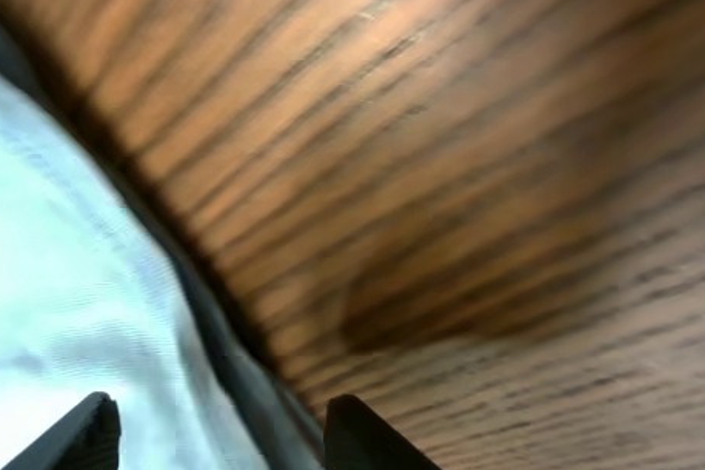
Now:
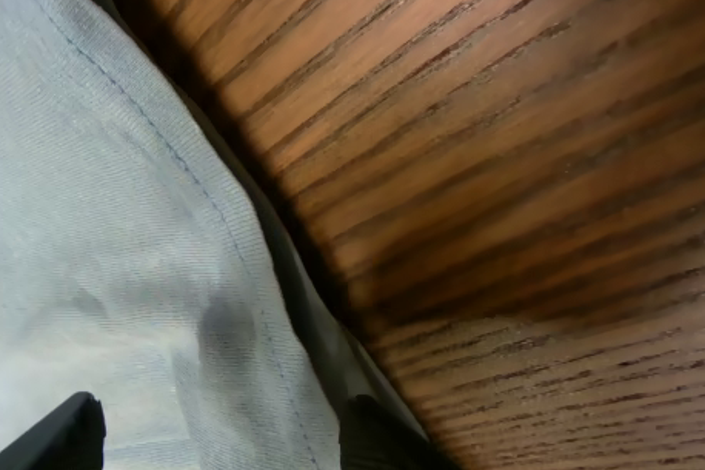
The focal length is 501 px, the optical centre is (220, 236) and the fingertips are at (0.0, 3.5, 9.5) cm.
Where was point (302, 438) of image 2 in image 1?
out of view
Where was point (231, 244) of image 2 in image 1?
[157, 303]
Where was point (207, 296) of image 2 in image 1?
[139, 352]
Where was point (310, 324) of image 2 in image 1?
[236, 374]
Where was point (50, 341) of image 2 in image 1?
out of view
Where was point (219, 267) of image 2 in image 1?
[147, 325]
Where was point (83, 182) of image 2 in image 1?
[17, 250]
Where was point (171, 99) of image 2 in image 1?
[94, 172]
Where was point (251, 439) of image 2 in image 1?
out of view
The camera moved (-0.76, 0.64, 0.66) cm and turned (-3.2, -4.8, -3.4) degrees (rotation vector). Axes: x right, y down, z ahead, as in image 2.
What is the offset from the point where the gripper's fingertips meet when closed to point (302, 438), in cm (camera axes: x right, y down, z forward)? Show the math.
In image 1: out of view, so can't triangulate
Depth by eye ≈ 11.0 cm
Right of the camera = (x - centre x) × depth / focal length = (302 - 220) × 11.0 / 501 = 1.8 cm
Down from the camera = (y - centre y) × depth / focal length = (438 - 236) × 11.0 / 501 = 4.4 cm
Offset = (right, down, depth) - fingertips = (1.8, 4.4, 11.0) - (0.0, 3.5, 9.5) = (1.8, 0.9, 1.5) cm
Between the fingers? maybe
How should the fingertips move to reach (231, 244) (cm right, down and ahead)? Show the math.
In image 1: (157, 303)
Lens distortion: small
With the camera's turn undone = (157, 303) rotated by (3.2, 4.8, 3.4) degrees = (197, 272)
Shift in x = 197 - 231 = -34 px
Pixels from centre = 197 - 220 = -23 px
Depth = (focal length × move right - pixels from centre × move ahead) / shift = (501 × (-0.76) - (-23) × 0.66) / (-34) = (-380.76 - (-15.18)) / (-34) = -365.58 / (-34) = 10.8 cm
Right of the camera = (x - centre x) × depth / focal length = (231 - 220) × 10.8 / 501 = 0.2 cm
Down from the camera = (y - centre y) × depth / focal length = (244 - 236) × 10.8 / 501 = 0.2 cm
Offset = (right, down, depth) - fingertips = (0.2, 0.2, 10.8) - (0.0, 3.5, 9.5) = (0.2, -3.3, 1.3) cm
Between the fingers? no
